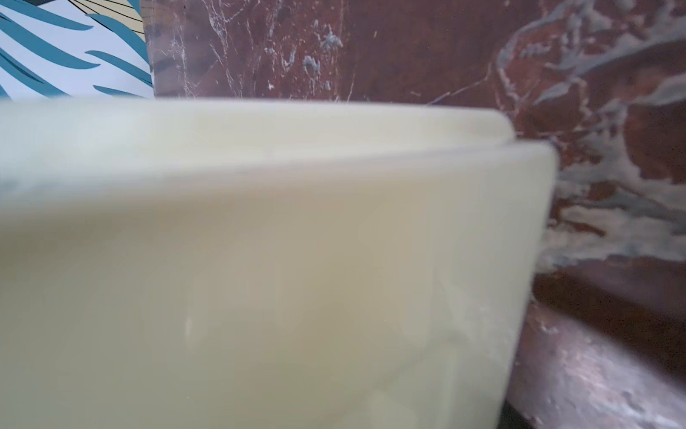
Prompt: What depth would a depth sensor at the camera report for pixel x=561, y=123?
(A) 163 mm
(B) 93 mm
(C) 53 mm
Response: B

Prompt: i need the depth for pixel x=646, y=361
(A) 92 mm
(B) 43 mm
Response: A

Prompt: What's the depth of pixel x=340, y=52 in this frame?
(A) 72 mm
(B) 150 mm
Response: B

